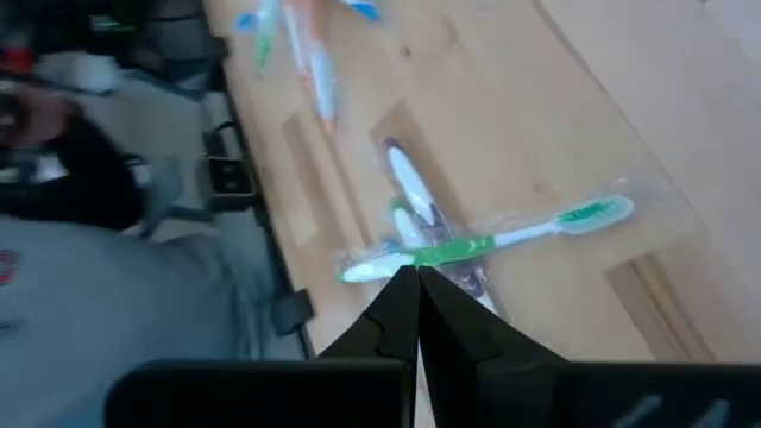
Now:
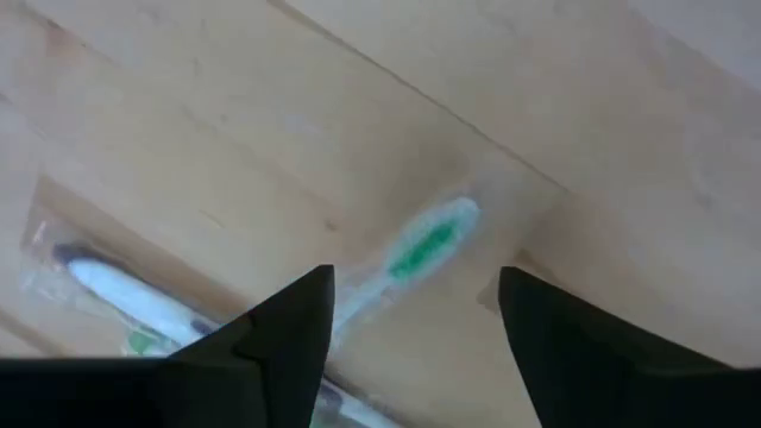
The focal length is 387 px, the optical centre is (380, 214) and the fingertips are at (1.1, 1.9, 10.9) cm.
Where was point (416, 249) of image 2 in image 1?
[579, 214]
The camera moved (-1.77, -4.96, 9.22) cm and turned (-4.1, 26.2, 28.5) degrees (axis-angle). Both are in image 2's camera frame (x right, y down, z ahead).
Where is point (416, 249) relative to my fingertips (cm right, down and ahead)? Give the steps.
In image 1: (579, 214)
Lens distortion: small
Without the rotation = (579, 214) rotated by (4.1, -26.2, -28.5) degrees = (366, 144)
Shift in y = 144 - 249 = -105 px
Pixels from centre = 144 - 214 = -70 px
Depth = (focal length × move down - pixels from centre × move ahead) / shift = (387 × (-4.96) - (-70) × 9.22) / (-105) = (-1919.52 - (-645.4)) / (-105) = -1274.12 / (-105) = 12.1 cm
Right of the camera = (x - centre x) × depth / focal length = (416 - 380) × 12.1 / 387 = 1.1 cm
Down from the camera = (y - centre y) × depth / focal length = (249 - 214) × 12.1 / 387 = 1.1 cm
Offset = (right, down, depth) - fingertips = (1.1, 1.1, 12.1) - (1.1, 1.9, 10.9) = (0.0, -0.8, 1.2) cm
Between the fingers? maybe
